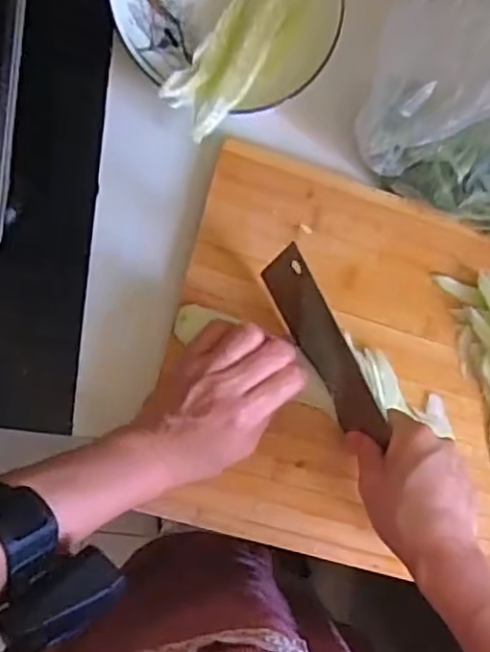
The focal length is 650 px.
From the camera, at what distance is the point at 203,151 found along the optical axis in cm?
55.5

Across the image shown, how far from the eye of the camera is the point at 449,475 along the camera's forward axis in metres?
0.416

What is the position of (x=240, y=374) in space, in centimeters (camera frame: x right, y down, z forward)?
(-0.2, 3.6, 45.2)

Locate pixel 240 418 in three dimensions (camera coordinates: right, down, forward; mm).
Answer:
(-3, 66, 448)

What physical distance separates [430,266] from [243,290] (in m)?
0.159

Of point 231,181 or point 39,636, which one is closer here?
point 39,636

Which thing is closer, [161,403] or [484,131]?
[161,403]

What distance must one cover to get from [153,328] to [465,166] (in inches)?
10.98

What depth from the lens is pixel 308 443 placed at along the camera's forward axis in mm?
520

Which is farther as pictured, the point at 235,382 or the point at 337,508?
the point at 337,508

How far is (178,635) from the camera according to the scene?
442mm

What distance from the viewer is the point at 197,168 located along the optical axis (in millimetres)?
557

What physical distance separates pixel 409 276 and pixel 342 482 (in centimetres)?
18.2

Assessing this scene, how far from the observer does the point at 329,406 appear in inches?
20.41

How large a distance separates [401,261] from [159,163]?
21.0 centimetres

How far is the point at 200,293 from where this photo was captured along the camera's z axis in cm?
53.7

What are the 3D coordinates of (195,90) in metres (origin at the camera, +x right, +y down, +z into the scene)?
(-0.034, -0.170, 0.538)

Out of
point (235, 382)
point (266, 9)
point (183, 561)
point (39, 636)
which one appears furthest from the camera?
point (183, 561)

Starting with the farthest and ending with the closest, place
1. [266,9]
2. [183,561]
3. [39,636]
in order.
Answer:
1. [183,561]
2. [266,9]
3. [39,636]

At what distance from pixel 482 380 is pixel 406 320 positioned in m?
0.082

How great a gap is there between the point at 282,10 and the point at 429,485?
15.35 inches

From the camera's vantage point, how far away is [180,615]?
1.564 feet

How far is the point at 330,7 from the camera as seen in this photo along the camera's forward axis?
1.888 ft
